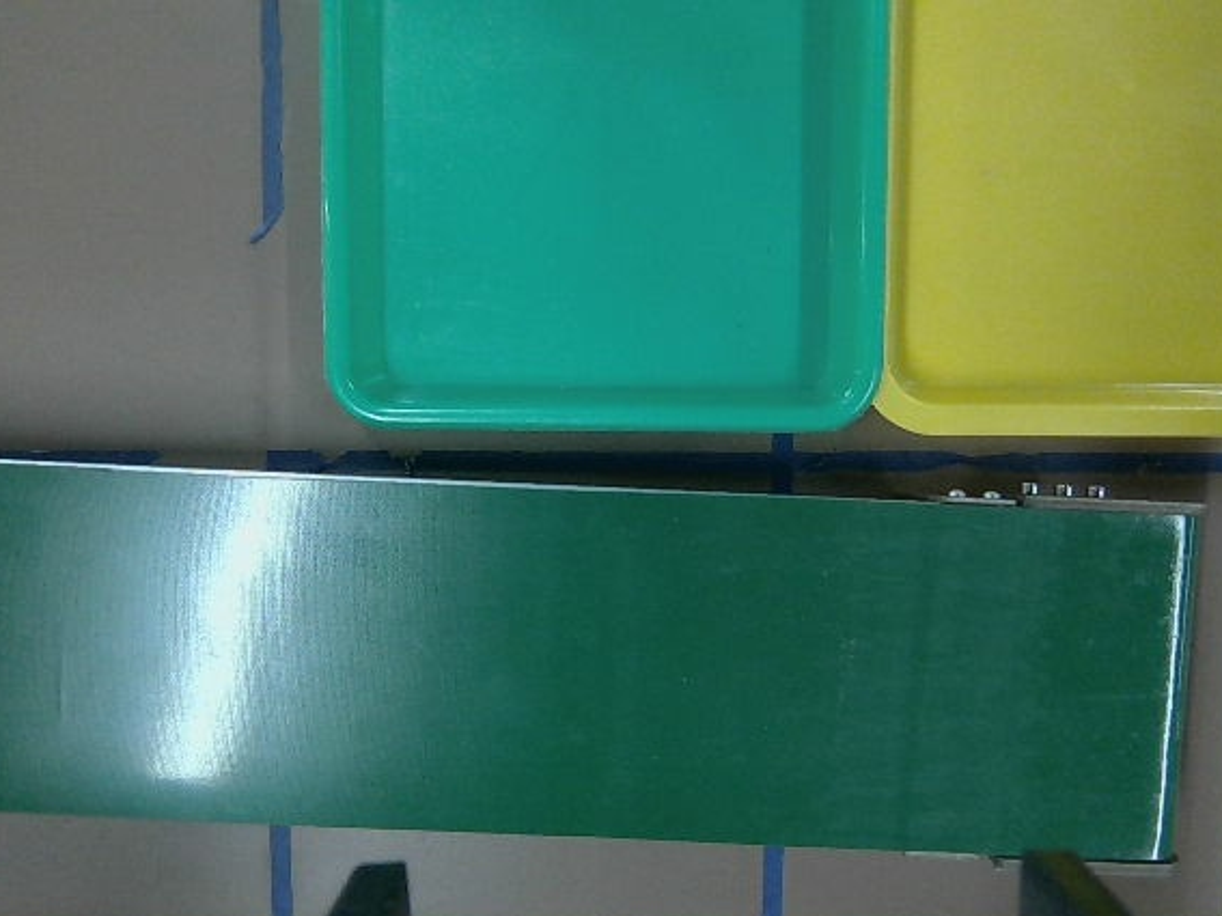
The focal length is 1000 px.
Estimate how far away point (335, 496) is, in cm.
41.4
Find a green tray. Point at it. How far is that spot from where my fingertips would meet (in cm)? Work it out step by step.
Where the fingertips would meet: at (707, 878), depth ≈ 16.0 cm
Green tray: at (602, 214), depth ≈ 46.9 cm
Forward = object depth - fingertip depth = 46.9 - 16.0 = 30.9 cm
Right of the fingertips ≈ -2.6 cm
Down from the fingertips ≈ -19.9 cm
Total distance = sqrt(forward^2 + right^2 + down^2) = sqrt(30.9^2 + (-2.6)^2 + (-19.9)^2) = 36.8 cm
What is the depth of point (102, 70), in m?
0.466
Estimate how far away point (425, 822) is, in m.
0.423
